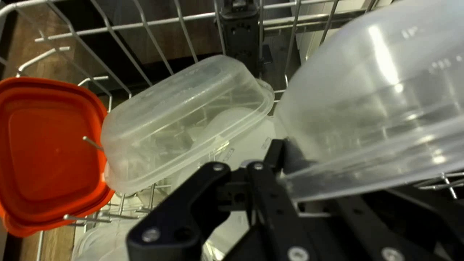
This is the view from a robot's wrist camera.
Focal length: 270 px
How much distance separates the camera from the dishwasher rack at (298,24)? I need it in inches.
about 13 in
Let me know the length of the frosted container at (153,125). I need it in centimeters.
about 18 cm
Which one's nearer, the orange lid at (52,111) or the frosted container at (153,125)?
the frosted container
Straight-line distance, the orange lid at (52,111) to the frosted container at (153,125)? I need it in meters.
about 0.15 m
